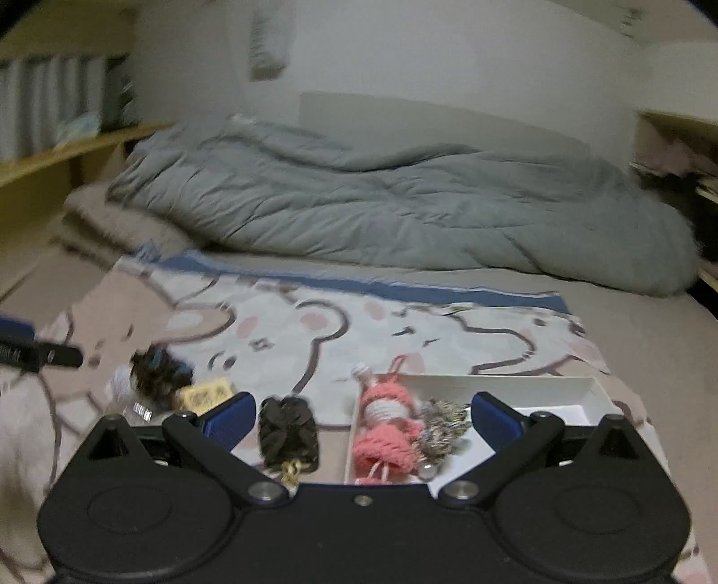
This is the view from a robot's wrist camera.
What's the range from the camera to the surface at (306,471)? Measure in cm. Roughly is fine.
About 30 cm.

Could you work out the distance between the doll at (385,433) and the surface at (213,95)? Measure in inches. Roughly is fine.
The distance is about 54 in.

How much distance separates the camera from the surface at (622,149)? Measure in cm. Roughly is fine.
It's roughly 99 cm from the lens.

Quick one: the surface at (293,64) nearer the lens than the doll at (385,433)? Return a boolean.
false

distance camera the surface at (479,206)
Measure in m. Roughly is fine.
It's about 0.76 m away.

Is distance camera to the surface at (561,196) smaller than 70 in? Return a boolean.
true

